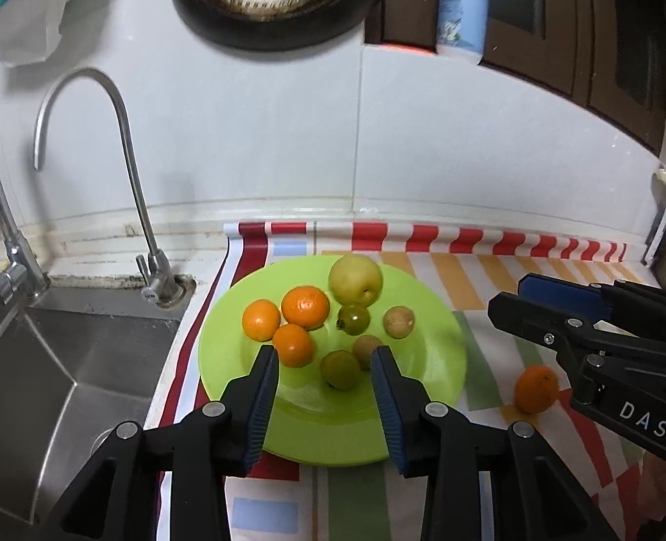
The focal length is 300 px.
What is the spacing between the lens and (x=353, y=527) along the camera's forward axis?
13.0cm

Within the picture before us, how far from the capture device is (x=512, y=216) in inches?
14.75

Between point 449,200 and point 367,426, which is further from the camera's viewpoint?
point 449,200

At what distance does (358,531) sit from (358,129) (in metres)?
0.360

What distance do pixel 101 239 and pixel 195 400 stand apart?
0.320 metres

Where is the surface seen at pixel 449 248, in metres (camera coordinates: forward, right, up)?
(0.379, 0.155, 0.030)

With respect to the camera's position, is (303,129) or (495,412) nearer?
(495,412)

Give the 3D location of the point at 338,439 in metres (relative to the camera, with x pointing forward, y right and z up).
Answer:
(0.170, 0.004, -0.108)

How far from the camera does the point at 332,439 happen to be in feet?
0.557

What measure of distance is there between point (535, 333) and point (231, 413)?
0.388ft

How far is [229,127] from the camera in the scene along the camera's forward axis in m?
0.295

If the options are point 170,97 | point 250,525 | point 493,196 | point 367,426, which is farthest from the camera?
point 493,196

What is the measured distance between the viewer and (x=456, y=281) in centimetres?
33.1

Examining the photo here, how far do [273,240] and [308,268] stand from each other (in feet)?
0.256

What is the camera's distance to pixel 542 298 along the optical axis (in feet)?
0.446

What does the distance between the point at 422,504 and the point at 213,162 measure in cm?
38.3

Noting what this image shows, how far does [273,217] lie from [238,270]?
0.249 ft

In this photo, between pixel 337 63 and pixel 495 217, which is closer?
pixel 337 63

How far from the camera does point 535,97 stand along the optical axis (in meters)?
0.271

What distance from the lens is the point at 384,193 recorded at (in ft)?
1.165

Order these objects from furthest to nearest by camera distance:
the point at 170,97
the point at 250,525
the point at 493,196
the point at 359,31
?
the point at 493,196, the point at 170,97, the point at 359,31, the point at 250,525

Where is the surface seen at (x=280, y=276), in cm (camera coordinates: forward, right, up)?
(29.9, -5.3, -0.6)

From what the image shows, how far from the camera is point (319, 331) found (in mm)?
256
